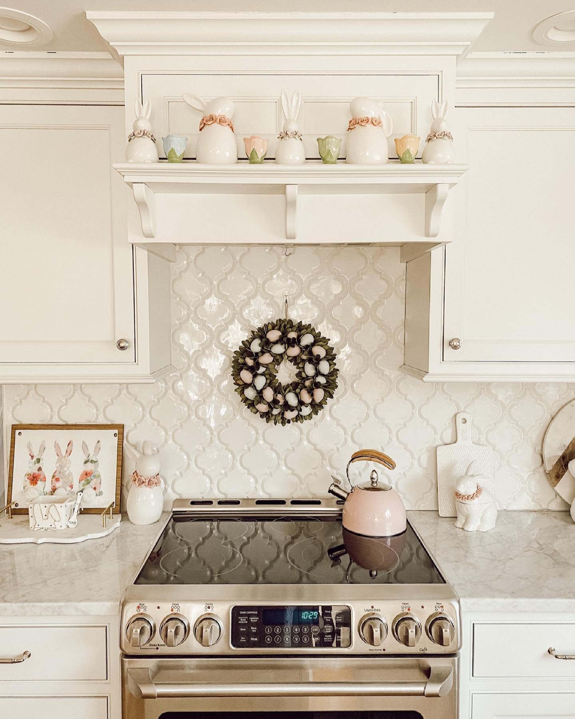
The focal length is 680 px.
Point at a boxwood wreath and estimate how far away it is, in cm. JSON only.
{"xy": [268, 363], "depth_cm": 221.8}
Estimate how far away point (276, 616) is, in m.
1.68
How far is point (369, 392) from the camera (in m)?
2.29
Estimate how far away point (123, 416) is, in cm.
228.4
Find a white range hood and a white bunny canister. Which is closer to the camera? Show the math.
White range hood: pixel (256, 94), depth ≈ 182.0 cm
White bunny canister: pixel (146, 488), depth ≈ 213.9 cm
Depths: 182.0 < 213.9
Answer: white range hood
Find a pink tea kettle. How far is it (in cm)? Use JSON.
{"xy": [371, 501], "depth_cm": 202.6}
